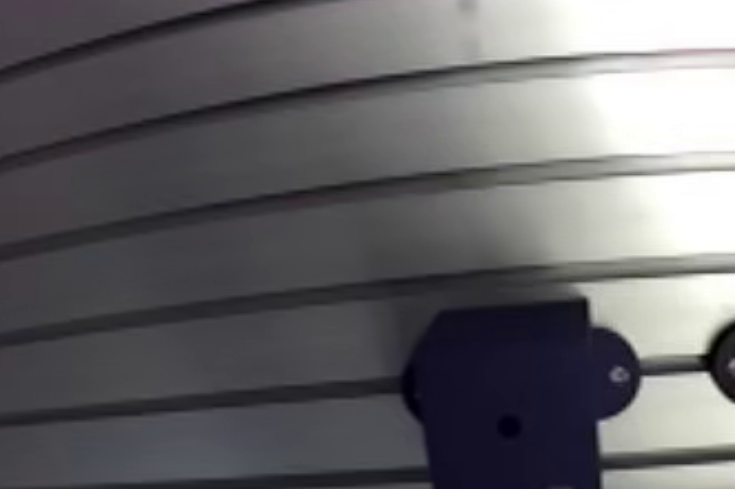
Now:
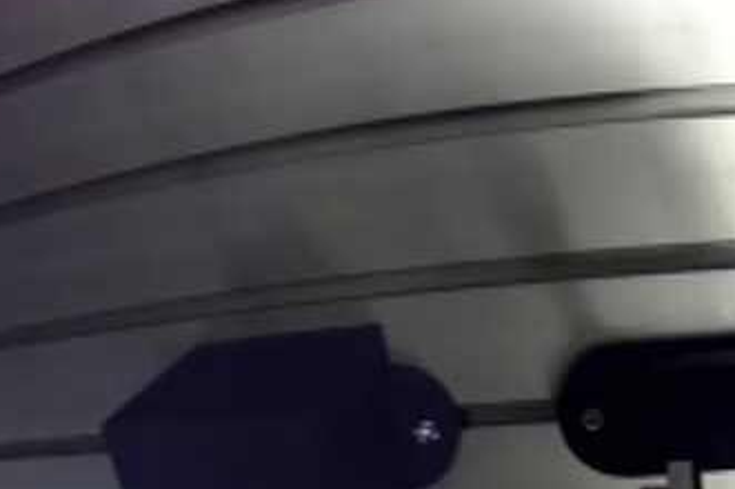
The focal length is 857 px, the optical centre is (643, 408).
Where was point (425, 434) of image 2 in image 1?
[617, 377]
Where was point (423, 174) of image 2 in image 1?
[625, 197]
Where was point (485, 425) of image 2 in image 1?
[656, 373]
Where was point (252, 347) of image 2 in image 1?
[491, 312]
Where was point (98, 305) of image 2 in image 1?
[350, 280]
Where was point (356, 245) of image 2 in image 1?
[573, 243]
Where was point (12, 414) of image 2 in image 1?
[245, 369]
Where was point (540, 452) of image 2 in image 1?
[693, 392]
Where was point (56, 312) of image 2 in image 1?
[308, 284]
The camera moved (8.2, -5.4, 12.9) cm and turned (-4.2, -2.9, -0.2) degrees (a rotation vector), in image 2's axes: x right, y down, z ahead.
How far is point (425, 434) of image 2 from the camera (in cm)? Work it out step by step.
Match in image 1: (617, 377)
Lens distortion: small
Corrected for the turn = (617, 377) rotated by (4.2, 2.9, 0.2) degrees = (661, 314)
Parallax in x = 661 − 425 = 236 px
Pixels from centre = 661 − 643 = 18 px
Depth = (focal length × move right − pixels from centre × move ahead) ÷ parallax = (857 × 8.2 − 18 × 12.9) ÷ 236 = (7027.4 − 232.2) ÷ 236 = 6795.2 ÷ 236 = 28.8 cm
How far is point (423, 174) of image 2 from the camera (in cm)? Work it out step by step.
Match in image 1: (625, 197)
Lens distortion: too large to triangulate
Estimated depth ≈ 25.9 cm
